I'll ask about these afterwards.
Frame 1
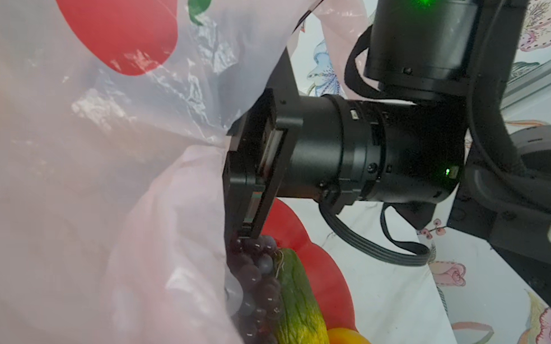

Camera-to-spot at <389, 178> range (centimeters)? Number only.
20.7
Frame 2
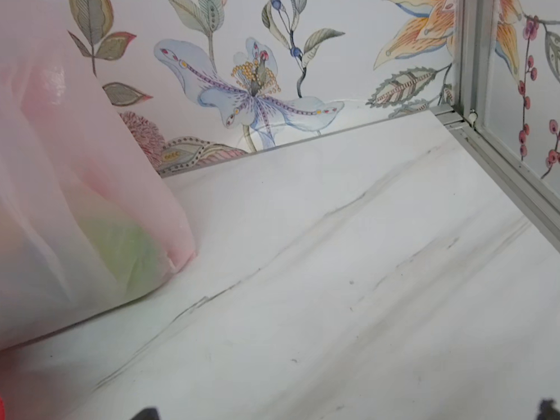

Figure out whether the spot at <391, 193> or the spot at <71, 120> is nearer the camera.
spot at <71, 120>
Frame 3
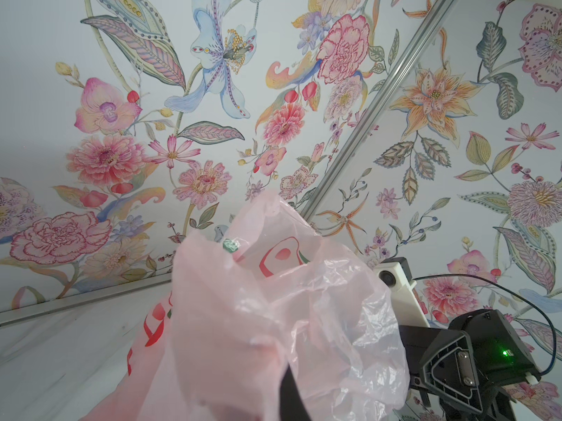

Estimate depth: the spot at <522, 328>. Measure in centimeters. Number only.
61.0
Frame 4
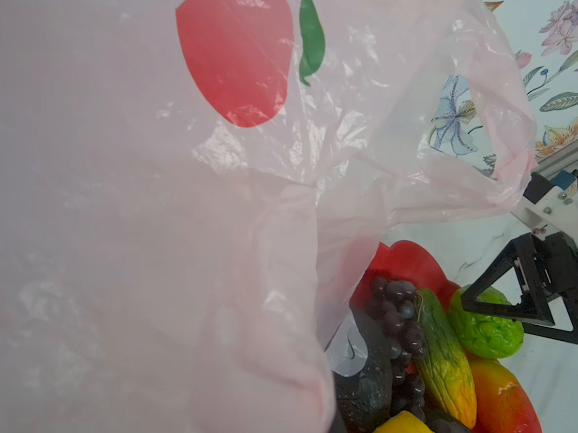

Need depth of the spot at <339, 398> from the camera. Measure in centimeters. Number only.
22.9
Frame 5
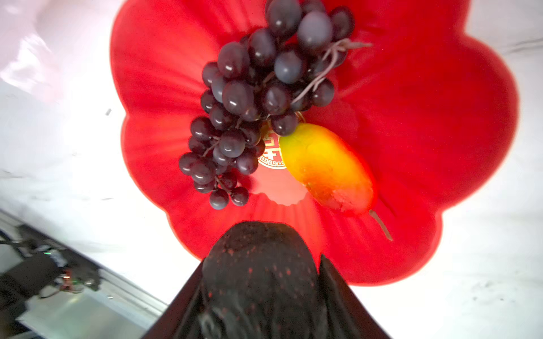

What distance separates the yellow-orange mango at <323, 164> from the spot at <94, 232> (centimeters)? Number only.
39.9
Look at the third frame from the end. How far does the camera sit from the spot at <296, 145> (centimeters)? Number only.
70.8
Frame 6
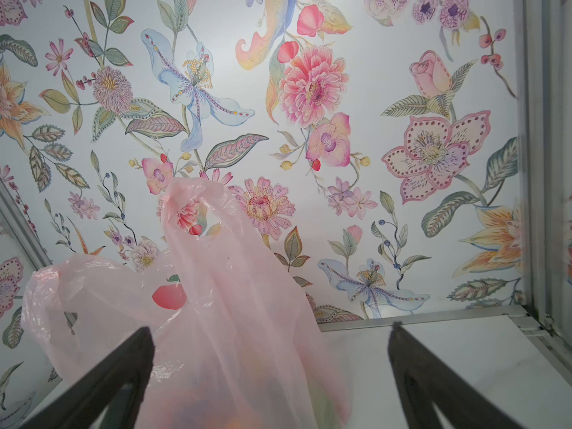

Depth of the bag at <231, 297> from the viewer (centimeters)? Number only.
30.6
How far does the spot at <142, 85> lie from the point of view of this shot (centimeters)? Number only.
48.7
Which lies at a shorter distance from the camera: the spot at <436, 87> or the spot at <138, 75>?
spot at <436, 87>
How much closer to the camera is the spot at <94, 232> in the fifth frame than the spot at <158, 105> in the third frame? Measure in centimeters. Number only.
8.3
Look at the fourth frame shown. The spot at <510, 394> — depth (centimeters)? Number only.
30.6
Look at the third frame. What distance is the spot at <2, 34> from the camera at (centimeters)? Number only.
24.9
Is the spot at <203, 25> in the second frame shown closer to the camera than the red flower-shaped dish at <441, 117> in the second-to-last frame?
No.
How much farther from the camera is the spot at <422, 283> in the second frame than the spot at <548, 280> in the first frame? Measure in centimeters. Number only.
8.5
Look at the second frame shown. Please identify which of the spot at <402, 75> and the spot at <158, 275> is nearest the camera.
spot at <158, 275>
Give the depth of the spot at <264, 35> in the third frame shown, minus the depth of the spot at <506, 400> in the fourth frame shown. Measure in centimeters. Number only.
14.0
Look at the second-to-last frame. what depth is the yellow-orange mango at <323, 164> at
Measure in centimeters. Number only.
12.4
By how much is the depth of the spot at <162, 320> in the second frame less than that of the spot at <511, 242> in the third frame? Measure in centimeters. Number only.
28.2
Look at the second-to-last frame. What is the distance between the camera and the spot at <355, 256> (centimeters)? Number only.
15.1
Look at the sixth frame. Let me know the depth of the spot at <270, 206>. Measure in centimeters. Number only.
54.7
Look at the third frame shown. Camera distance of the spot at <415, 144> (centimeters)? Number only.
73.3
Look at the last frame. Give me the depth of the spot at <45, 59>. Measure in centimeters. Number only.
49.0
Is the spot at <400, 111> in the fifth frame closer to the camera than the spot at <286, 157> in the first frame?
Yes.
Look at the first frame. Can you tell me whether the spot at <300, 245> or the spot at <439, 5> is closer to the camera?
spot at <439, 5>
